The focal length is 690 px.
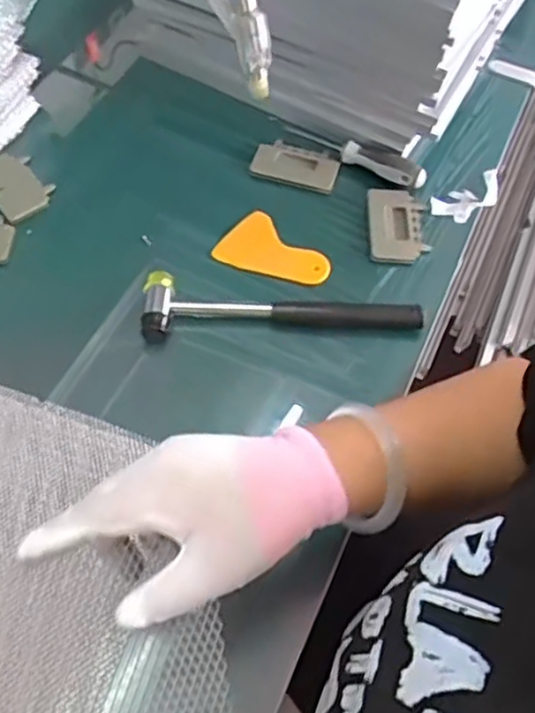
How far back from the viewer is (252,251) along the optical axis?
2.091 ft

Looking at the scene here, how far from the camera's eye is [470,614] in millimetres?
312

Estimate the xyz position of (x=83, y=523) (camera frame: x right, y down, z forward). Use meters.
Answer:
(-0.097, 0.087, 0.369)

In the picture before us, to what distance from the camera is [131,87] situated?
814mm

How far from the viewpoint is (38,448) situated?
52.3cm

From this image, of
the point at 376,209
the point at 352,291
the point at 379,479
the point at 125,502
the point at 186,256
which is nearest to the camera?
the point at 125,502

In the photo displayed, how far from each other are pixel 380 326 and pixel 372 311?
0.015 meters

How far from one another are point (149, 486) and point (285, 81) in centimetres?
48.7

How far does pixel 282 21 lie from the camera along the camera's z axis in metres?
0.635

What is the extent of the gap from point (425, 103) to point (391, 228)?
0.395 ft

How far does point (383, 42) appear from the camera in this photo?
0.600m

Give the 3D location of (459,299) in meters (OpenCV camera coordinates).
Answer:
(0.237, -0.072, 0.869)

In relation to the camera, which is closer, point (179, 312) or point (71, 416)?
point (71, 416)

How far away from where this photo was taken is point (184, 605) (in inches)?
14.79

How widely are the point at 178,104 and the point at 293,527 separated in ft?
1.924

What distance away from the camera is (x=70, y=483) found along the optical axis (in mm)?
515

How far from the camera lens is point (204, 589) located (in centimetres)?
37.5

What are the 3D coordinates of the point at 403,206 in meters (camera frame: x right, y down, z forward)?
(0.133, -0.149, 0.678)

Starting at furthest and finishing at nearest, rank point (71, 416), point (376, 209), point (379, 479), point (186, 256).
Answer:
point (186, 256), point (376, 209), point (71, 416), point (379, 479)

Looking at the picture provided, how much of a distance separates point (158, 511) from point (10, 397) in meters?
0.227

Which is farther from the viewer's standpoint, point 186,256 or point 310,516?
point 186,256

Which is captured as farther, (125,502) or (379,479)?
(379,479)

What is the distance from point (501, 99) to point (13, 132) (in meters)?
0.561
